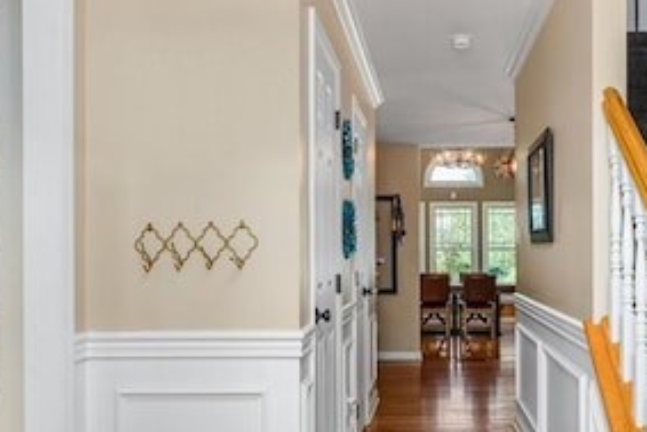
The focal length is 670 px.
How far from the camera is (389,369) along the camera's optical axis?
22.6ft

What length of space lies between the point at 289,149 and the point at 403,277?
542cm

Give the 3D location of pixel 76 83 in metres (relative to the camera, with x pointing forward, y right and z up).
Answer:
(2.49, -0.82, 0.45)

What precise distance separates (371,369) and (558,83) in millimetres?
2844

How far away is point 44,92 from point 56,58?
122 mm

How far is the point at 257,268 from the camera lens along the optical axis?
244cm

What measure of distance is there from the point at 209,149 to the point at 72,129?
44 centimetres

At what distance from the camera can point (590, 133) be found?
2352mm

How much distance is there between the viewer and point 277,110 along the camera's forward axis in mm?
2447

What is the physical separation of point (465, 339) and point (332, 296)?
4872 millimetres

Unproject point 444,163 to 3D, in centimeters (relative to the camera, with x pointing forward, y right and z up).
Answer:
(1060, 198, 83)

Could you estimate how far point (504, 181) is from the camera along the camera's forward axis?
11247 millimetres

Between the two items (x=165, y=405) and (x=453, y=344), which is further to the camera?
(x=453, y=344)

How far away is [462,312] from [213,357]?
5.72 metres

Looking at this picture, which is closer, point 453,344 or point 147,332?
point 147,332

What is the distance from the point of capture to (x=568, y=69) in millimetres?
2746

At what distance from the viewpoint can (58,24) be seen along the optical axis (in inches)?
95.5

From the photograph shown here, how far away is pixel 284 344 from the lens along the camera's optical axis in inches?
94.7

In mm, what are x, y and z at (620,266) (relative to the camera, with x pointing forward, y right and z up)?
(2017, 953, -161)

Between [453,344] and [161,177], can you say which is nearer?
[161,177]

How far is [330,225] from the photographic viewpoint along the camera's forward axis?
3222 millimetres
